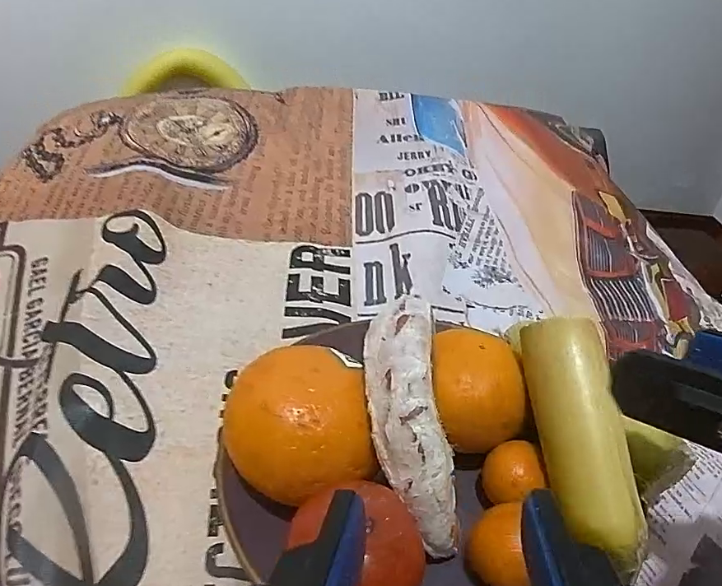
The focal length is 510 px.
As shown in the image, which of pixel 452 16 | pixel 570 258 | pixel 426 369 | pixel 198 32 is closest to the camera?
pixel 426 369

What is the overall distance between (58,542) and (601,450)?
229 millimetres

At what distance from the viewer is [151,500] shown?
0.628 ft

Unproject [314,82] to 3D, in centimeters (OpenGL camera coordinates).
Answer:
(-13.2, 53.1, -120.1)

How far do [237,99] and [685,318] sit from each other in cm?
47.4

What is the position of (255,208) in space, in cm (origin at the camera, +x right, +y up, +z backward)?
(-8.1, 6.5, -38.0)

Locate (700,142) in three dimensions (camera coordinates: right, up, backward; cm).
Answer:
(127.1, 64.8, -159.6)

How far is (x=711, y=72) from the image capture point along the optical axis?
1.391m

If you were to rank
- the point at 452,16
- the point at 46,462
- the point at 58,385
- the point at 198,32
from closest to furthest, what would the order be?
the point at 46,462, the point at 58,385, the point at 198,32, the point at 452,16

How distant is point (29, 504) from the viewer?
17.6cm

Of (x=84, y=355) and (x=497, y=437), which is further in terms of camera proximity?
(x=84, y=355)

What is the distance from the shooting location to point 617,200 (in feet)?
1.555

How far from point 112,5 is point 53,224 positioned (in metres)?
0.934

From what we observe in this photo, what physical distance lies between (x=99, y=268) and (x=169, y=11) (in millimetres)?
989

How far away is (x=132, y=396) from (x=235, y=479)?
8.1 cm

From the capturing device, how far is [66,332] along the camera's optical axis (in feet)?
0.807

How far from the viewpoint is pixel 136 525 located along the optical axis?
0.593 feet

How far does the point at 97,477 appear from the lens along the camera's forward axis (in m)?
0.193

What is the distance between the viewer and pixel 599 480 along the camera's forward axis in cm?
16.7

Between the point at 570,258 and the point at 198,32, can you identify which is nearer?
the point at 570,258

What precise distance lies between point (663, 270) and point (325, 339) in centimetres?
30.8

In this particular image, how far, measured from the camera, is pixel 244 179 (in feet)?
1.329
